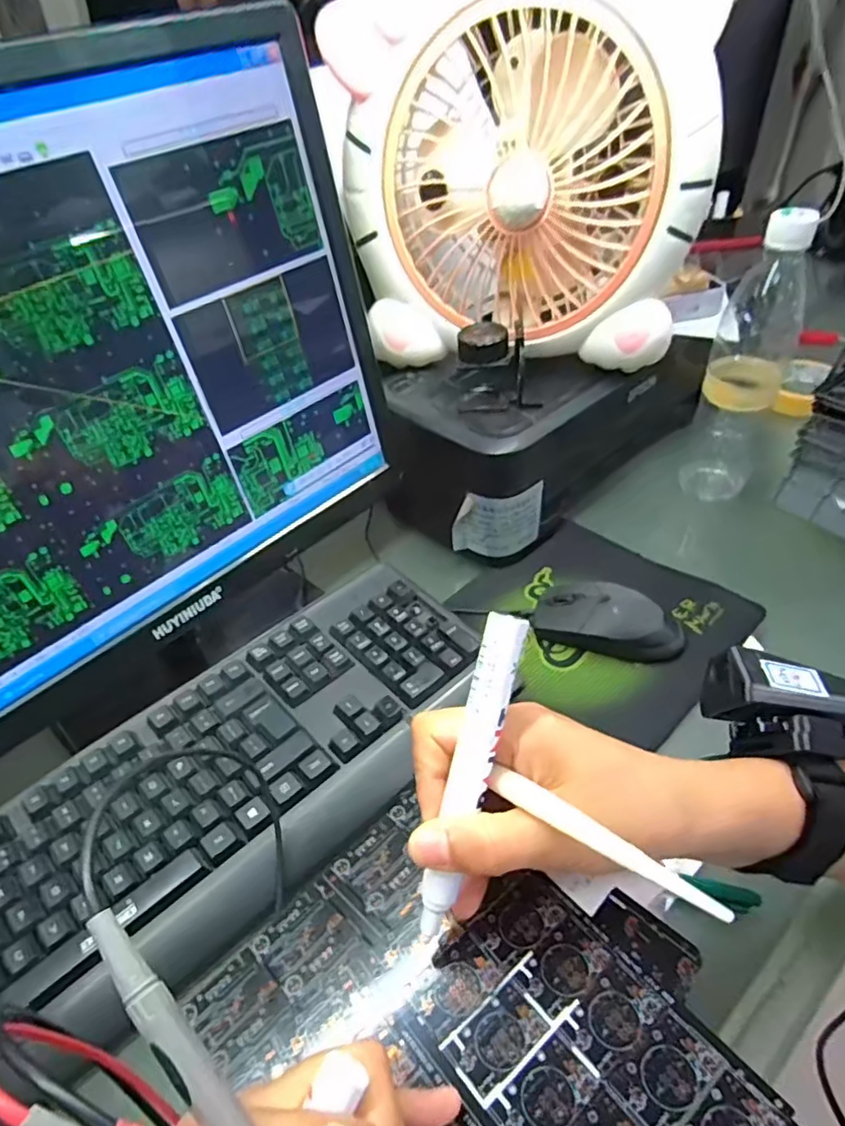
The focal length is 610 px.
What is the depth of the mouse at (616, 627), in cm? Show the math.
Opposite edges: (529, 612), (684, 647)
Physical span parallel to the image plane ≈ 12.4 cm
Apparent span = √((684 − 529)² + (647 − 612)²) = 159 px
Distance = focal length × physical span / apparent span = 610 × 12.4 / 159 = 47.6 cm
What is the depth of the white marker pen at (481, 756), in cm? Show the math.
Opposite edges: (510, 615), (427, 942)
Physical span parallel to the image plane ≈ 12.9 cm
Apparent span = √((510 − 427)² + (942 − 615)²) = 337 px
Distance = focal length × physical span / apparent span = 610 × 12.9 / 337 = 23.4 cm
